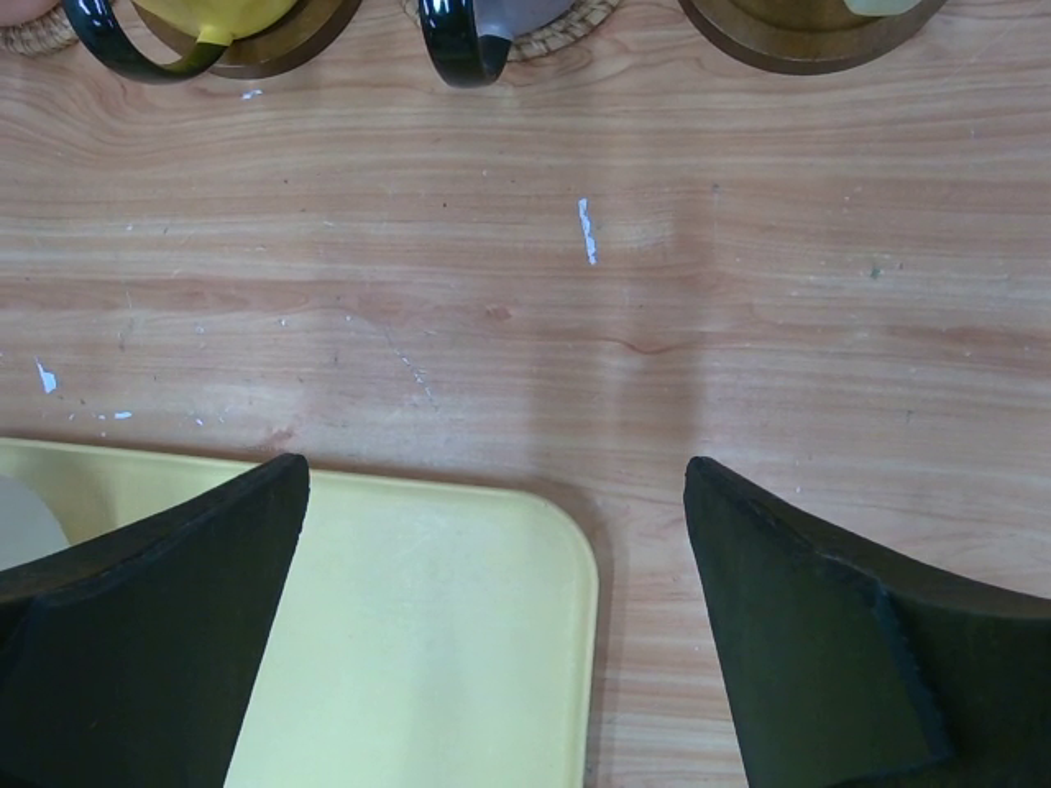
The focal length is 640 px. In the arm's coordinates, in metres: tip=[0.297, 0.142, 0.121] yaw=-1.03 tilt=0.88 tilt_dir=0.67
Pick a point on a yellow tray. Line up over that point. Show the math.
Yellow tray: at (432, 644)
Where the gripper would land: (545, 440)
Offset right in the image ≈ -0.047 m
Offset up in the image ≈ -0.085 m
Image right, in the arm's axes = (cos(yaw), sin(yaw)) = (cos(-1.03), sin(-1.03)) = (0.515, -0.857)
Image up, in the arm's axes = (-sin(yaw), cos(yaw)) = (0.857, 0.515)
Move = offset right × image right + offset up × image up = -0.047 × (0.515, -0.857) + (-0.085) × (0.857, 0.515) = (-0.097, -0.003) m
Target = tip + move = (0.297, 0.142) + (-0.097, -0.003) = (0.200, 0.139) m
Length of the move = √((-0.097)² + (-0.003)²) = 0.097 m
Lined up before the move (within 0.02 m)? 0.097 ≥ 0.02, so no
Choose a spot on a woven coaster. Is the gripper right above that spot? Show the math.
Woven coaster: at (567, 28)
Where the gripper would land: (545, 440)
Offset right in the image ≈ 0.008 m
Offset up in the image ≈ 0.159 m
Image right, in the arm's axes = (cos(yaw), sin(yaw)) = (cos(-1.03), sin(-1.03)) = (0.515, -0.857)
Image up, in the arm's axes = (-sin(yaw), cos(yaw)) = (0.857, 0.515)
Move = offset right × image right + offset up × image up = 0.008 × (0.515, -0.857) + 0.159 × (0.857, 0.515) = (0.140, 0.075) m
Target = tip + move = (0.297, 0.142) + (0.140, 0.075) = (0.437, 0.217) m
Length of the move = √(0.140² + 0.075²) = 0.159 m
Lined up (within 0.02 m)? 0.159 ≥ 0.02, so no
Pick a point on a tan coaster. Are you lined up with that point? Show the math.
Tan coaster: at (50, 33)
Where the gripper would land: (545, 440)
Offset right in the image ≈ -0.220 m
Offset up in the image ≈ 0.176 m
Image right, in the arm's axes = (cos(yaw), sin(yaw)) = (cos(-1.03), sin(-1.03)) = (0.515, -0.857)
Image up, in the arm's axes = (-sin(yaw), cos(yaw)) = (0.857, 0.515)
Move = offset right × image right + offset up × image up = -0.220 × (0.515, -0.857) + 0.176 × (0.857, 0.515) = (0.038, 0.279) m
Target = tip + move = (0.297, 0.142) + (0.038, 0.279) = (0.335, 0.421) m
Length of the move = √(0.038² + 0.279²) = 0.282 m
Lined up (within 0.02 m)? 0.282 ≥ 0.02, so no
